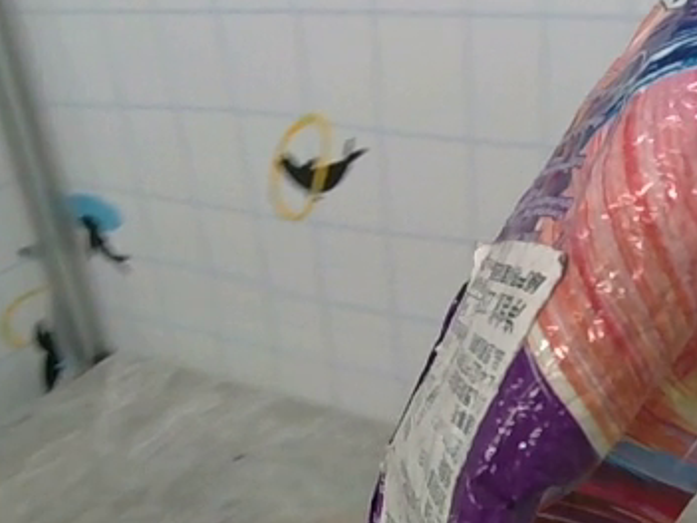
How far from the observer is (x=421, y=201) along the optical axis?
653mm

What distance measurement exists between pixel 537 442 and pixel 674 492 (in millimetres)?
42

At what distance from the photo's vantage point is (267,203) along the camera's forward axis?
0.746 metres

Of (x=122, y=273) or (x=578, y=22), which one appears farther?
(x=122, y=273)

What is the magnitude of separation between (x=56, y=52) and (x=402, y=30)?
15.30 inches

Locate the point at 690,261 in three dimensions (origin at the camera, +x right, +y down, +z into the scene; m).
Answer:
(0.032, 0.000, 0.070)

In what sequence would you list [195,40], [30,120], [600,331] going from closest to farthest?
[600,331] → [195,40] → [30,120]

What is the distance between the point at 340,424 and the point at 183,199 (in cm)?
27.2

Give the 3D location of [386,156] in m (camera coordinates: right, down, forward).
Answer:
(0.033, -0.087, 0.654)

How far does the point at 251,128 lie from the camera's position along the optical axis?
28.31 inches

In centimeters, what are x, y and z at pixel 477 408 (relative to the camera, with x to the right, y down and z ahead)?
(1.3, 1.5, 7.8)

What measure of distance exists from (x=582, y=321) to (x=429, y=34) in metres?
0.549

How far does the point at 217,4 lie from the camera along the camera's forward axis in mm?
685

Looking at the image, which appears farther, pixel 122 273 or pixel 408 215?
pixel 122 273

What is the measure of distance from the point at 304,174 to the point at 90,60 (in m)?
0.252

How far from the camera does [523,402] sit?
73 millimetres

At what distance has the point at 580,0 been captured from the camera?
52.1 centimetres

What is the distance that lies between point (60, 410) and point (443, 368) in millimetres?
810

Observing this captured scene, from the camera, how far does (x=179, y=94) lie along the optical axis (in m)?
0.749

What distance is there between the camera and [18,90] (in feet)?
2.743

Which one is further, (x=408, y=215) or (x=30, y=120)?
(x=30, y=120)

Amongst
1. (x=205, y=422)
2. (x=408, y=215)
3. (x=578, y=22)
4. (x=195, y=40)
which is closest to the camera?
(x=578, y=22)

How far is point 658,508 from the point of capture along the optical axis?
0.102 metres
